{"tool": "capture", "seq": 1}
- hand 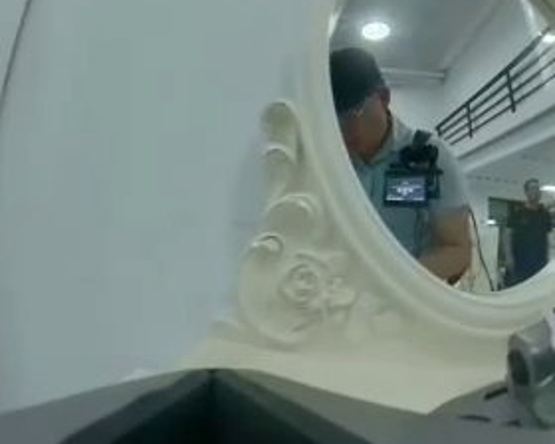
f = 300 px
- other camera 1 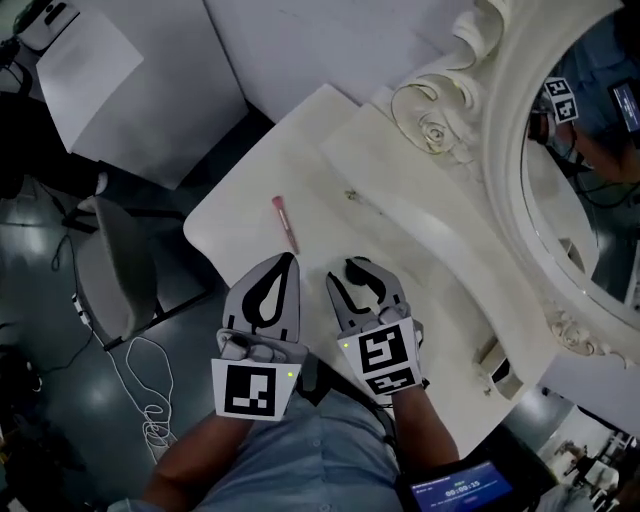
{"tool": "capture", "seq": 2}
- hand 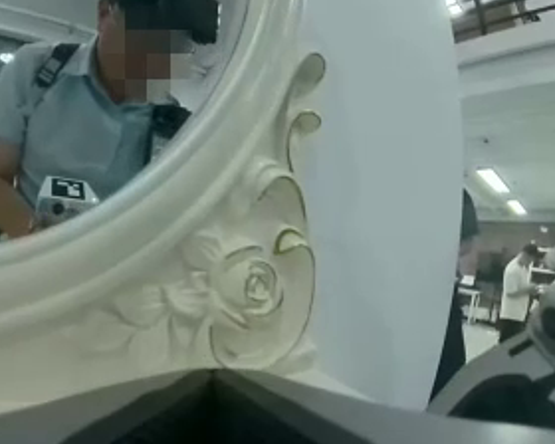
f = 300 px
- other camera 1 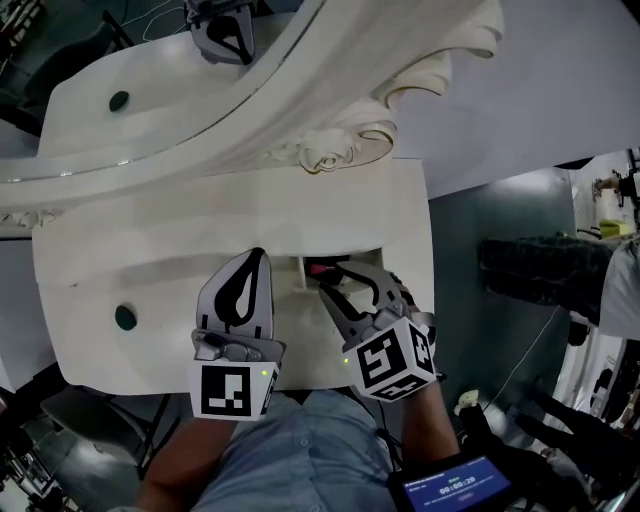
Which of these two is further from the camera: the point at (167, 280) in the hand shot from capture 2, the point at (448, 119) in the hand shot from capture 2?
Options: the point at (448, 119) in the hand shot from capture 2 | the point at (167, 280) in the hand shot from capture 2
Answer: the point at (448, 119) in the hand shot from capture 2
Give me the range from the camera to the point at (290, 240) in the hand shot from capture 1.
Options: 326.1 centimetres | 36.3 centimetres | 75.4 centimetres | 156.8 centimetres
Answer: 36.3 centimetres
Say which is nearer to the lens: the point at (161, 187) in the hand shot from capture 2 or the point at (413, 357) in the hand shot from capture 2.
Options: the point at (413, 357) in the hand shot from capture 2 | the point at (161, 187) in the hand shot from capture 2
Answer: the point at (161, 187) in the hand shot from capture 2
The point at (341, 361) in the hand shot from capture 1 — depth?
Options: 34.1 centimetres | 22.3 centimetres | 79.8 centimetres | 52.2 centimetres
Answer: 34.1 centimetres
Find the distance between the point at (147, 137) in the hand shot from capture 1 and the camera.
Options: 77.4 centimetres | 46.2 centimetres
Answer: 46.2 centimetres
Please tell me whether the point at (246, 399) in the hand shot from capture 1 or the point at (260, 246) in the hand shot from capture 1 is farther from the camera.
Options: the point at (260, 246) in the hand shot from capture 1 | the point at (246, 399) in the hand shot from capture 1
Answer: the point at (260, 246) in the hand shot from capture 1
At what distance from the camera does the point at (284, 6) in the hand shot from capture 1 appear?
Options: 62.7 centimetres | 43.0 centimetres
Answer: 43.0 centimetres
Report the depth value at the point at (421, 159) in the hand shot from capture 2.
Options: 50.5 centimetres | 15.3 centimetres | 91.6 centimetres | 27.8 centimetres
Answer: 50.5 centimetres
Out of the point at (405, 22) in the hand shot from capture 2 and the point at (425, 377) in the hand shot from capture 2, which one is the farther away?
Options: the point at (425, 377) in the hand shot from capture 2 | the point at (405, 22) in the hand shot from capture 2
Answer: the point at (425, 377) in the hand shot from capture 2
